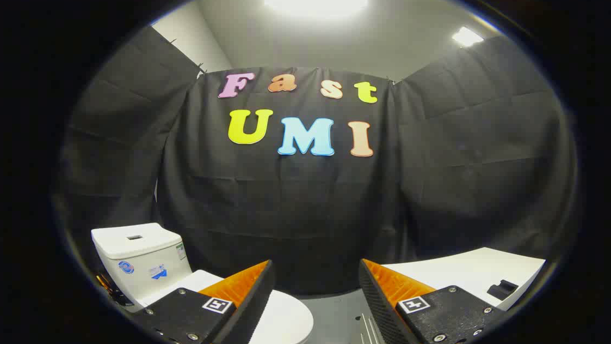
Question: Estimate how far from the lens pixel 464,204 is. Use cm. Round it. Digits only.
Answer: 60

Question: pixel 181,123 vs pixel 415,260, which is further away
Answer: pixel 181,123

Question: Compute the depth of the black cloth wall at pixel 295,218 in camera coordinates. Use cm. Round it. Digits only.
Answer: 101

